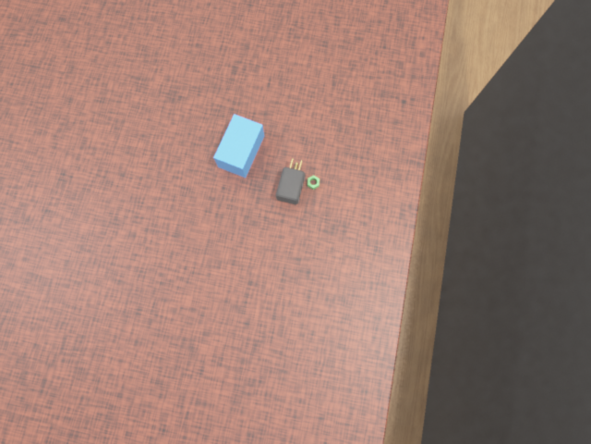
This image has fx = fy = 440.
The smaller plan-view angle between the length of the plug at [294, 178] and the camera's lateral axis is 76°.
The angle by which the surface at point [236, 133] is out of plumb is 90°.
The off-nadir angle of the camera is 13°.
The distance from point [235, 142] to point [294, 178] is 0.093 m.
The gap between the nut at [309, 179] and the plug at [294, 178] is 0.005 m.
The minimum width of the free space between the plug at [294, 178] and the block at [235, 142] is 0.048 m.
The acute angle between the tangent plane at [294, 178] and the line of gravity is 90°.
